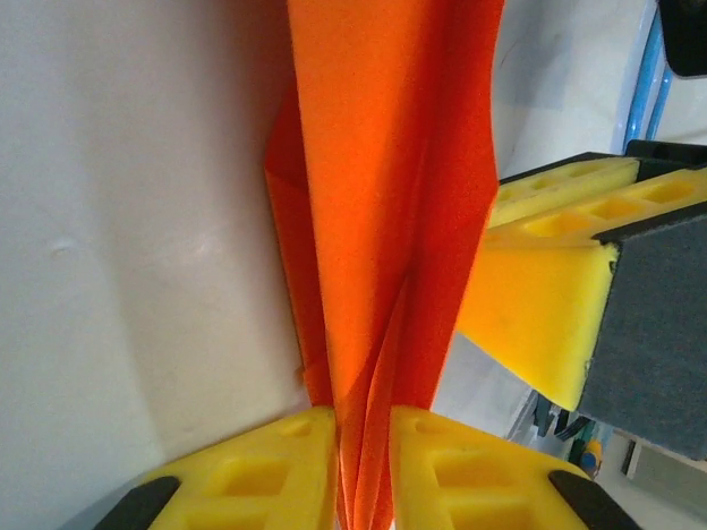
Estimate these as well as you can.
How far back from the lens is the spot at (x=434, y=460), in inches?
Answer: about 2.7 in
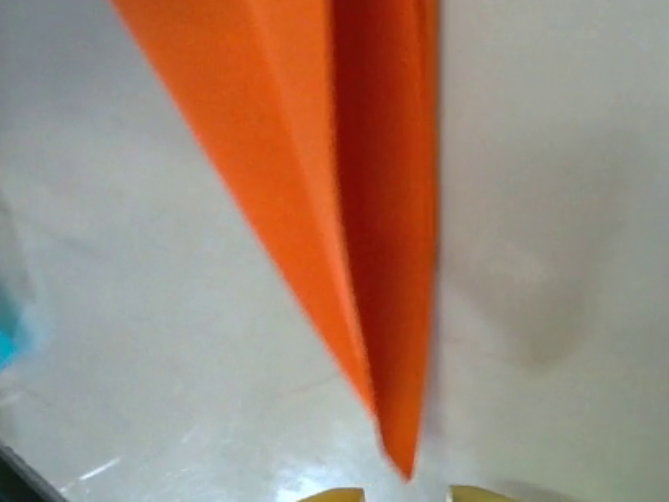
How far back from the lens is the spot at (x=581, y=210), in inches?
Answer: about 2.9 in
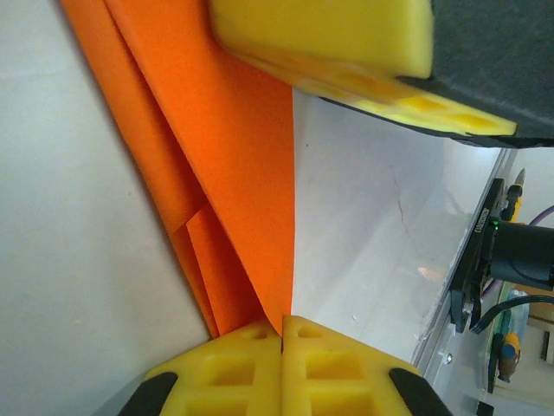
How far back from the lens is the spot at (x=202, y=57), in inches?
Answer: about 2.4 in
